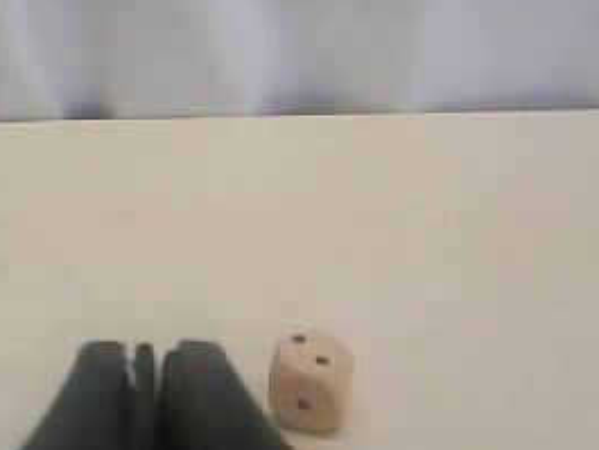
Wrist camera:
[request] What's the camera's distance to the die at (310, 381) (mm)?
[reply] 423 mm.
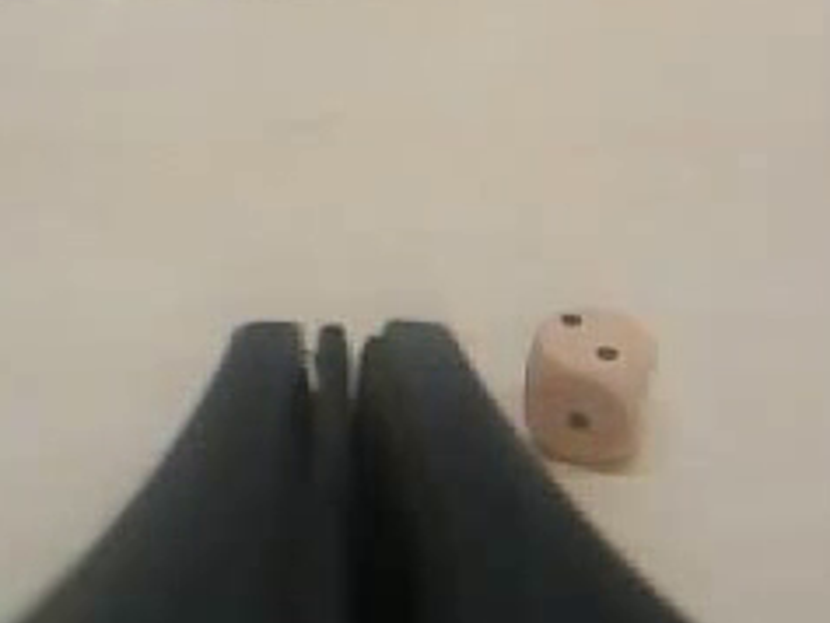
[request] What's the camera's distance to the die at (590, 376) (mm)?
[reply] 422 mm.
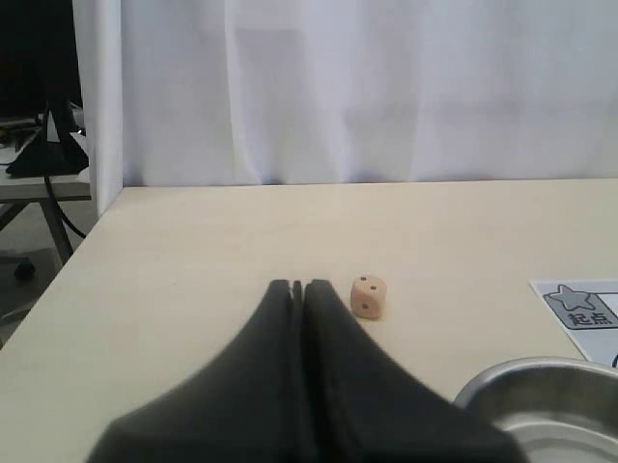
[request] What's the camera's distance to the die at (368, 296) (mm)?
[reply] 423 mm.
